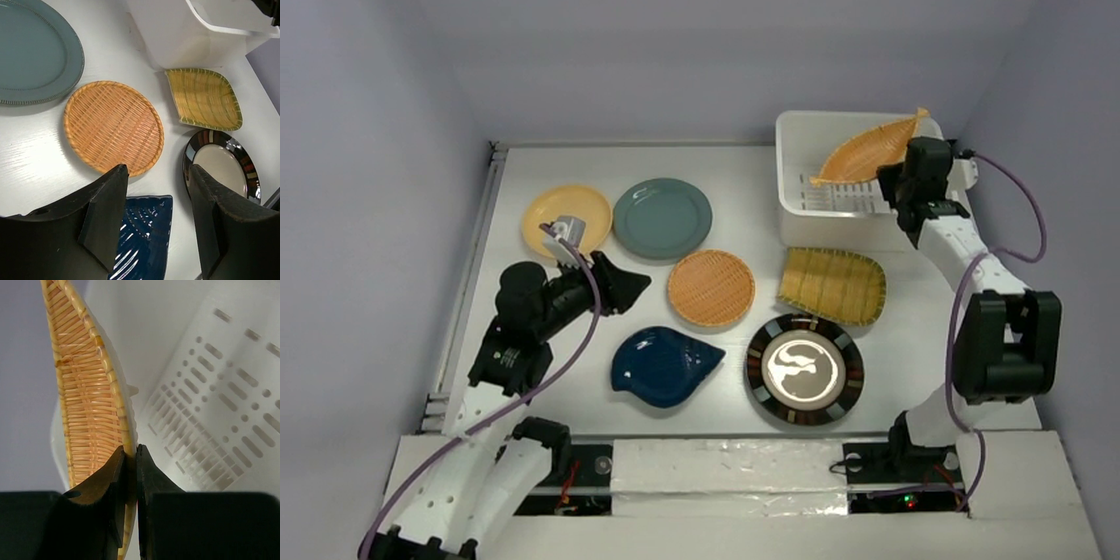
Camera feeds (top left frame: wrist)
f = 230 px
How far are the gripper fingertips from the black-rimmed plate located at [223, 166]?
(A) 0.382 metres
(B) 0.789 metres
A
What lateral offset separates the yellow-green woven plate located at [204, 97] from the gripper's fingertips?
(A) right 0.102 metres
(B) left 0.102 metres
A
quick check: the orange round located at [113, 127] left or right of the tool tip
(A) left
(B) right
A
